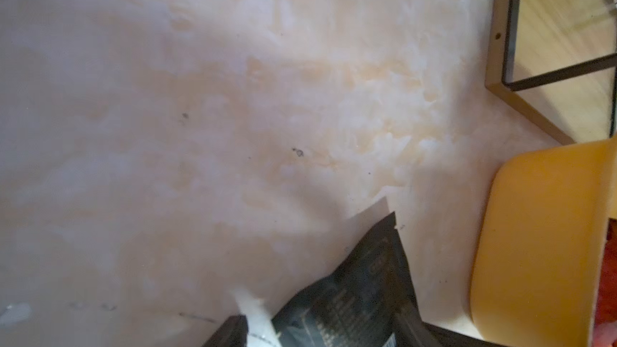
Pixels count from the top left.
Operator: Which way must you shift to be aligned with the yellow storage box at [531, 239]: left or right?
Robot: It's right for the yellow storage box at [531, 239].
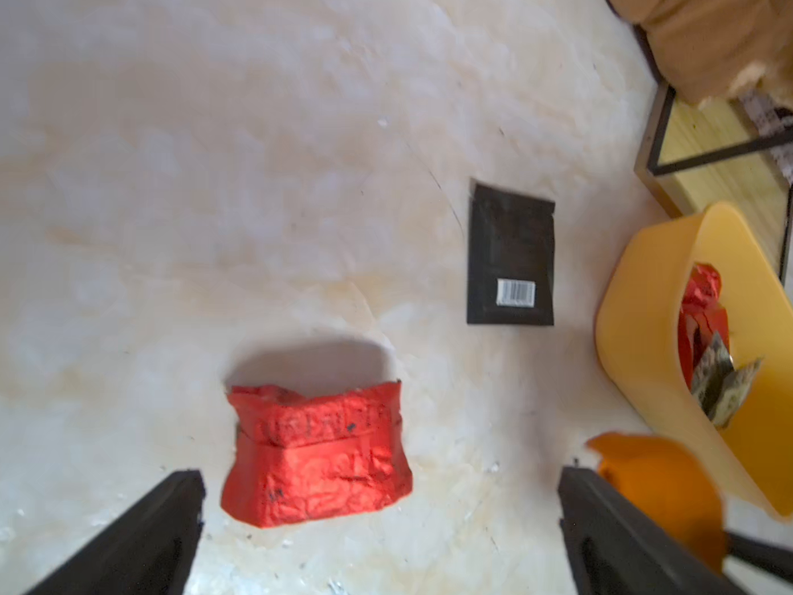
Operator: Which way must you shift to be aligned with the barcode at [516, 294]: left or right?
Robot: It's right for the barcode at [516, 294].
